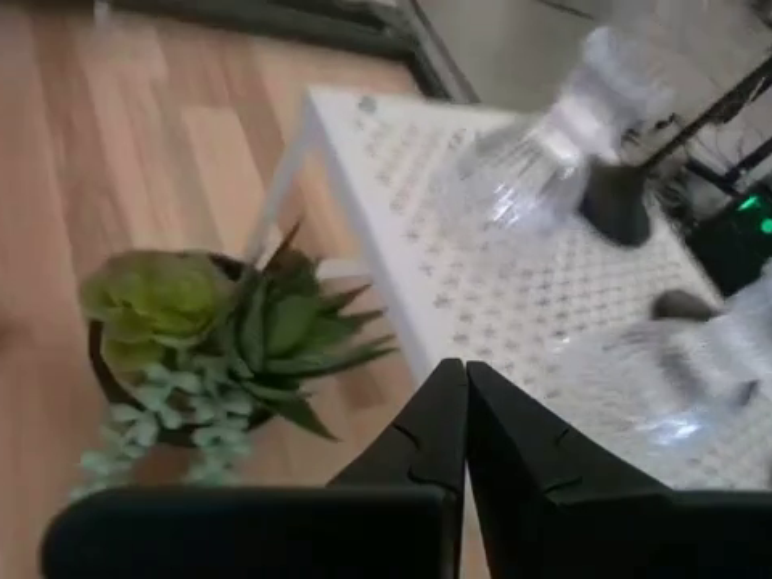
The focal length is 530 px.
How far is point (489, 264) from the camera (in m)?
0.234
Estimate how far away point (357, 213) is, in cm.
21.5
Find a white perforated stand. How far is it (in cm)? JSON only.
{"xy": [476, 307], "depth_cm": 21.5}
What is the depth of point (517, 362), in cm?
21.0
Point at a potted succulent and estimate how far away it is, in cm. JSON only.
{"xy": [216, 330], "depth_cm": 22.4}
